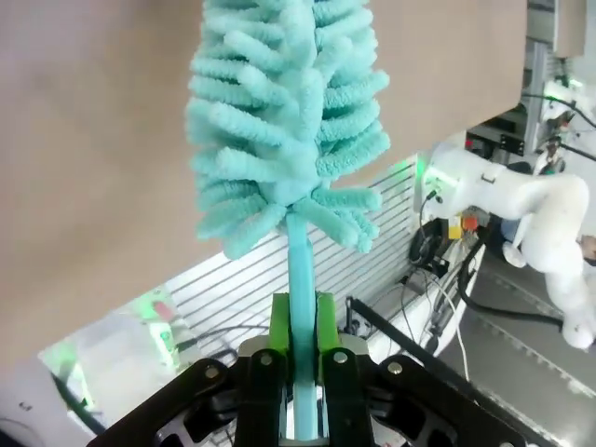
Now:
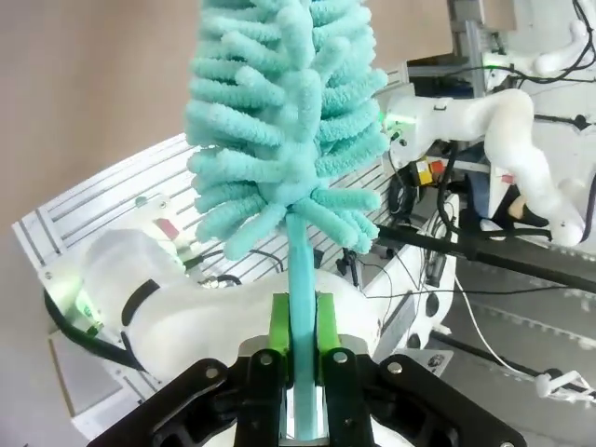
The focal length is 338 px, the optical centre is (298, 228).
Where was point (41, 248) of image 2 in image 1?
hidden
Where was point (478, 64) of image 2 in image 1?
[538, 92]
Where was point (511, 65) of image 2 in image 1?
[573, 102]
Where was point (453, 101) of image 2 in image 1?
[505, 173]
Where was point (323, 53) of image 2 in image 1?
moved
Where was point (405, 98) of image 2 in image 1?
[453, 150]
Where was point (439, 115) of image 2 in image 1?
[485, 186]
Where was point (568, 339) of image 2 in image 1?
[560, 376]
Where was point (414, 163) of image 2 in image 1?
[447, 219]
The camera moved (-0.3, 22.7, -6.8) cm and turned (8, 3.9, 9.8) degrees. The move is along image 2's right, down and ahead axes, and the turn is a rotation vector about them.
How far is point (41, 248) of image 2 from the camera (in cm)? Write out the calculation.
Match in image 1: hidden, so can't triangulate
Estimated depth ≈ 38.4 cm
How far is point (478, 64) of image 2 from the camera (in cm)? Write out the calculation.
Match in image 1: (538, 92)
Lens distortion: too large to triangulate
Estimated depth ≈ 151.8 cm
